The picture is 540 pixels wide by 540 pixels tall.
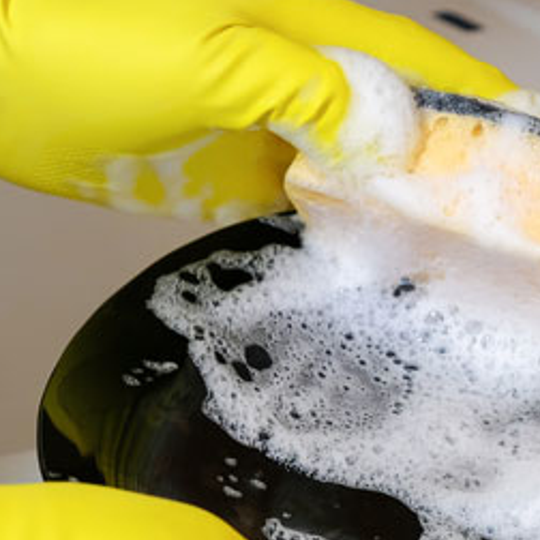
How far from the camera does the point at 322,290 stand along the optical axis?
2.79 ft

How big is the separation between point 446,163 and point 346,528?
147mm

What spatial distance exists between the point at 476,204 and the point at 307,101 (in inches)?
3.0

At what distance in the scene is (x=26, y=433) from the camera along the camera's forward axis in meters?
1.13

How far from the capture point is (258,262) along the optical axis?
858 mm

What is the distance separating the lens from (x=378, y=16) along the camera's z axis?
33.9 inches

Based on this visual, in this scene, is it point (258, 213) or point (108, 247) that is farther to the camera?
point (108, 247)

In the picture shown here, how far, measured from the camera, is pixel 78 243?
1176mm

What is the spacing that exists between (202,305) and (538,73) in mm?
418

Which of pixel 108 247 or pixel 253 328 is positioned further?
pixel 108 247

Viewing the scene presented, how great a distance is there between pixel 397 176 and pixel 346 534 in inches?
5.6

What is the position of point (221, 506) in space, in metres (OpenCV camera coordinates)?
(-0.02, 0.09, 0.73)

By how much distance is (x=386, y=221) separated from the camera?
0.80 meters

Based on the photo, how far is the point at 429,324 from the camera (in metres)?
0.82

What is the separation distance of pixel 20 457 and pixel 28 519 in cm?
27

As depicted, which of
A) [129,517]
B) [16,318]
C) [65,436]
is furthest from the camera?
[16,318]

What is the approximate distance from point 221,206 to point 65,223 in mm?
332

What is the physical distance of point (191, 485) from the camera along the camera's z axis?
0.74 m

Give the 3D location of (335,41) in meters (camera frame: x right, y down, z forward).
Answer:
(0.03, -0.10, 0.84)

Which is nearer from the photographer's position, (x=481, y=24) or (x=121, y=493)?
(x=121, y=493)

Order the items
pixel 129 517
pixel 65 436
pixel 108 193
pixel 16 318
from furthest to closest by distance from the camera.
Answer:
pixel 16 318
pixel 108 193
pixel 65 436
pixel 129 517

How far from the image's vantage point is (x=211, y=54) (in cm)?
77

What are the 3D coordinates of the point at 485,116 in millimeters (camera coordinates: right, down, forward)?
(83, -59, 766)
